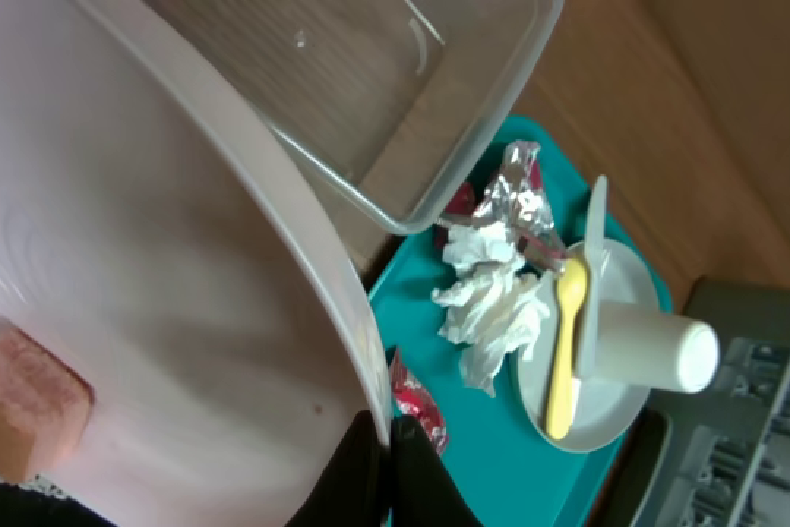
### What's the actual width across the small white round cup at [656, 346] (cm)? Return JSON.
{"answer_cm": 6.2}

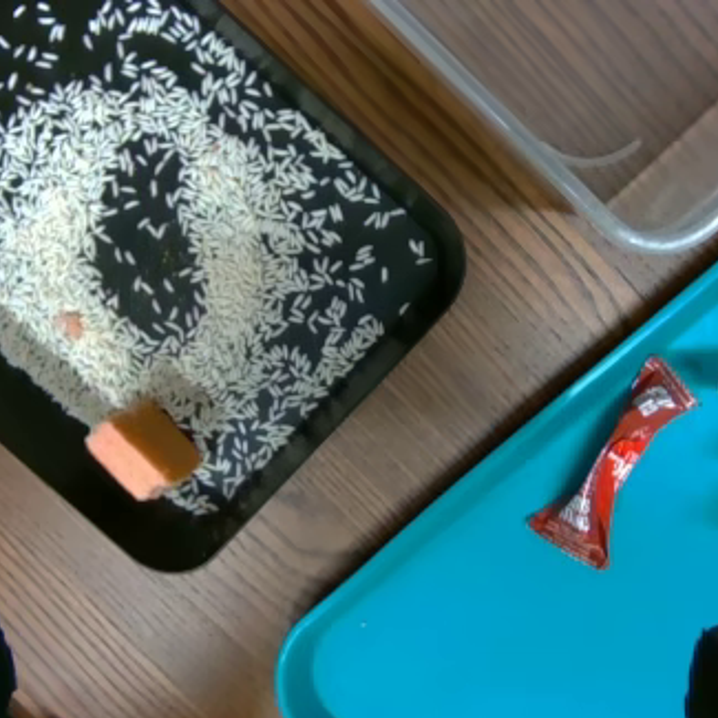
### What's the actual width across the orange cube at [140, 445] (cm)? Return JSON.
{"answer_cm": 3.8}

